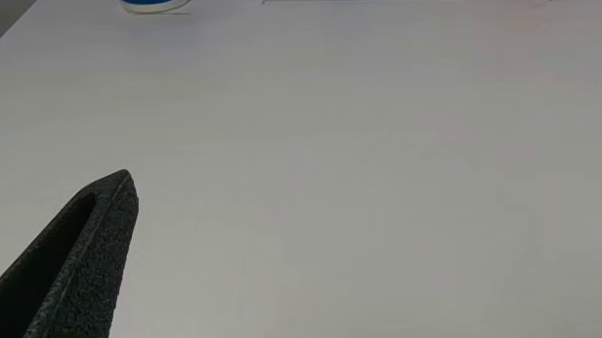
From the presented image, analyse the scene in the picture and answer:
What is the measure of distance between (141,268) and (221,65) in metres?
0.194

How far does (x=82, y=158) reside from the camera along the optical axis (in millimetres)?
380

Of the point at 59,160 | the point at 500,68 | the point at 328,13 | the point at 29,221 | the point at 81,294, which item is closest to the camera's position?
the point at 81,294

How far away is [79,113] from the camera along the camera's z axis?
41.8cm

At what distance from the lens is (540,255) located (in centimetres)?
29.0

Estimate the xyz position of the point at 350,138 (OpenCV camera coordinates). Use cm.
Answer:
(3.0, -1.8, 37.5)

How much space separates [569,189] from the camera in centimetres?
32.6

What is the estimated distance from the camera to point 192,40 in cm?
49.2

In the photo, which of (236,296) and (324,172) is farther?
(324,172)

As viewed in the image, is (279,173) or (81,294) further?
(279,173)

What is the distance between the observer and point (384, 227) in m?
0.313

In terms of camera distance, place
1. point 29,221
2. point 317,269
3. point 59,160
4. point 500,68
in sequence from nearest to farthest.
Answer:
point 317,269, point 29,221, point 59,160, point 500,68

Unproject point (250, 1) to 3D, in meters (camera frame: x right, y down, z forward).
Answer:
(-0.041, -0.140, 0.543)

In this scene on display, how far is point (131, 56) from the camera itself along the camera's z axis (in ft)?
1.566

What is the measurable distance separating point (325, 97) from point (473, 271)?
6.69 inches

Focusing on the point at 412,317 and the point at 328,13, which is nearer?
the point at 412,317

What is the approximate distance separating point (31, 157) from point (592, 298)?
0.317 m

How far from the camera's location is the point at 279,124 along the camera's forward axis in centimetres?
39.1

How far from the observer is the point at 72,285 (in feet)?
0.300

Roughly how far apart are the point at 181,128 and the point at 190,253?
11.1cm

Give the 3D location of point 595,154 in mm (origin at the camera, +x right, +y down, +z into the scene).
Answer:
(168, -8, 348)

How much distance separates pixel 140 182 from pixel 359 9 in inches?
9.83

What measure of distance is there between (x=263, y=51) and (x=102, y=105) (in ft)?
0.397
